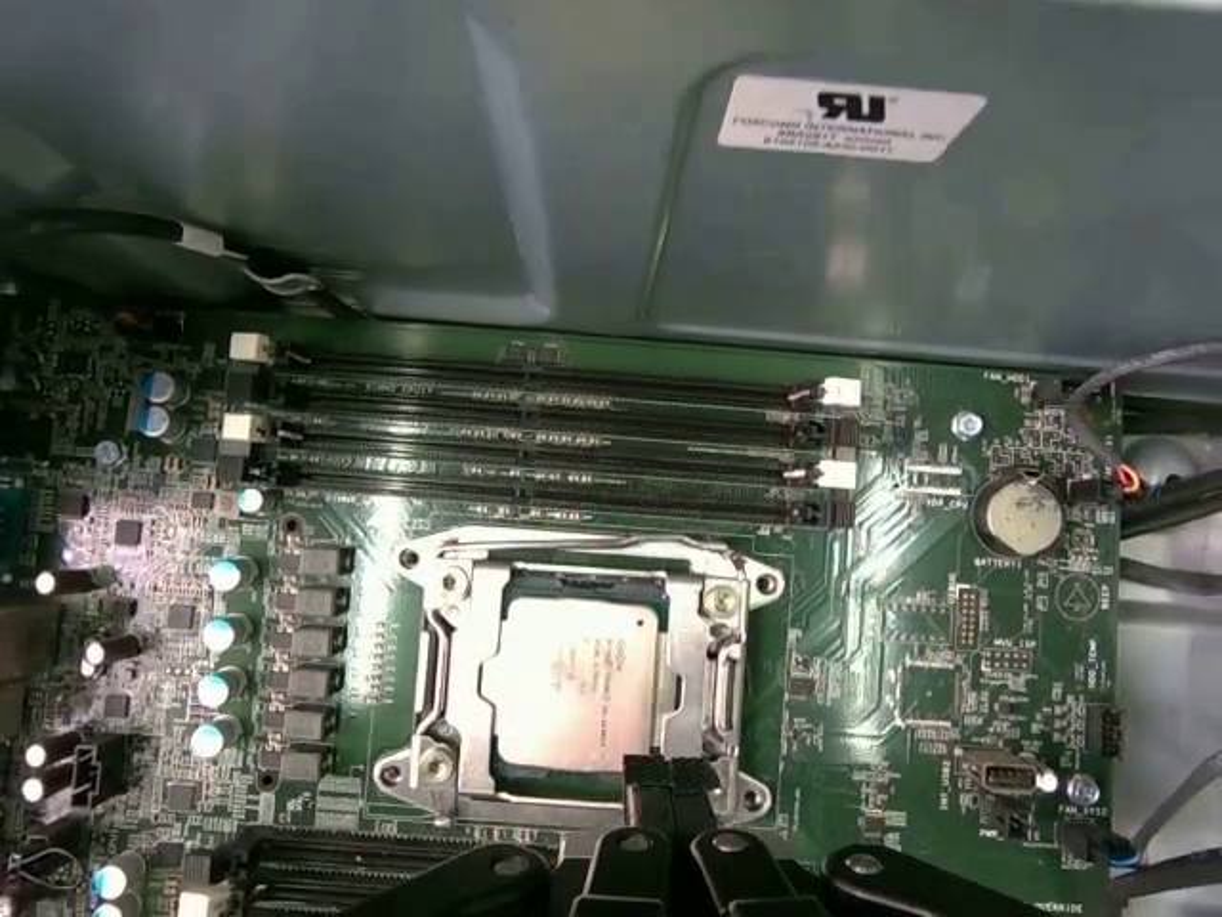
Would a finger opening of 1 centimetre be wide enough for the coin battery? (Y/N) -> N
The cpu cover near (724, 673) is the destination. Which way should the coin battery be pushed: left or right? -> left
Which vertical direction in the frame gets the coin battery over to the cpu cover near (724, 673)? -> down
